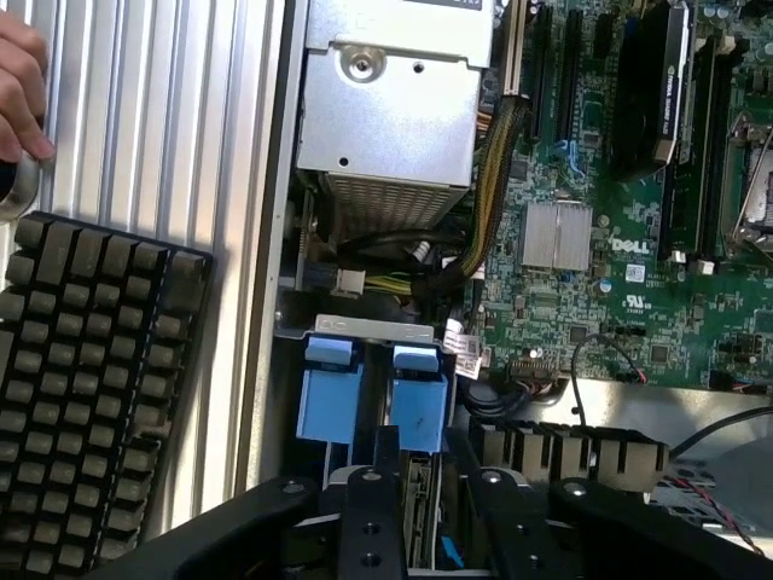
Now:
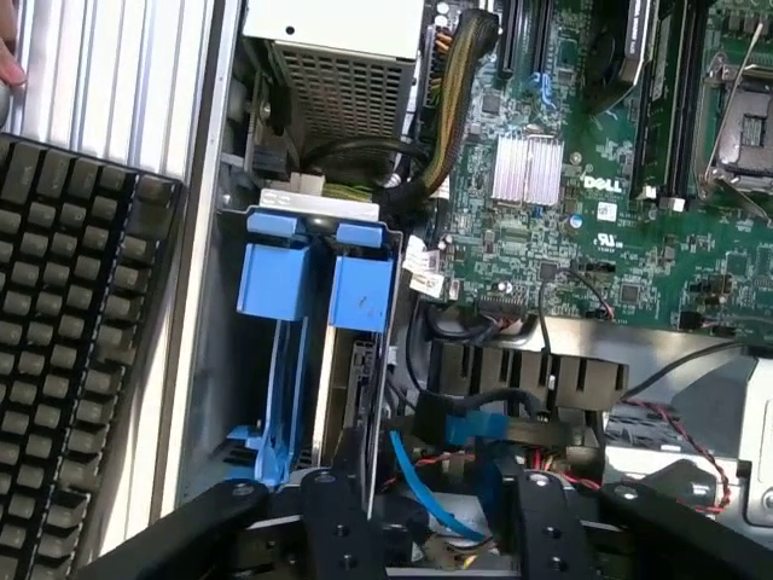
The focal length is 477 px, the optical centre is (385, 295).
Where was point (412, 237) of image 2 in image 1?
[450, 321]
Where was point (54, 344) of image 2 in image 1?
[92, 425]
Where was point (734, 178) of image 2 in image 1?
[761, 237]
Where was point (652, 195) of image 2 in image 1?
[682, 259]
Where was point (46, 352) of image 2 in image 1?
[84, 431]
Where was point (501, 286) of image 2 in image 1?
[533, 354]
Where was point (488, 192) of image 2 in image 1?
[517, 258]
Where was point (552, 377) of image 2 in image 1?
[593, 460]
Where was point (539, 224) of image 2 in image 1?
[568, 287]
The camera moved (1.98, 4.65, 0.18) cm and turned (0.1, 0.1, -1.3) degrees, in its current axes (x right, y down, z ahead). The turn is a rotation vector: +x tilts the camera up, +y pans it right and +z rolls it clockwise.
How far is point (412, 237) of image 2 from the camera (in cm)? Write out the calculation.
In image 1: (450, 321)
Lens distortion: small
Corrected for the turn = (450, 321) rotated by (-0.1, -0.1, 1.3) degrees = (449, 323)
Shift in y = 323 − 237 = 86 px
Pixels from centre = 323 − 295 = 28 px
Depth = (focal length × move down − pixels from centre × move ahead) / shift = (477 × 4.65 − 28 × 0.18) / 86 = (2218.05 − 5.04) / 86 = 2213.01 / 86 = 25.7 cm
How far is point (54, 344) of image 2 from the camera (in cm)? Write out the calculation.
In image 1: (92, 425)
Lens distortion: small
Corrected for the turn = (92, 425) rotated by (-0.1, -0.1, 1.3) degrees = (88, 419)
Shift in y = 419 − 344 = 75 px
Pixels from centre = 419 − 295 = 124 px
Depth = (focal length × move down − pixels from centre × move ahead) / shift = (477 × 4.65 − 124 × 0.18) / 75 = (2218.05 − 22.32) / 75 = 2195.73 / 75 = 29.3 cm
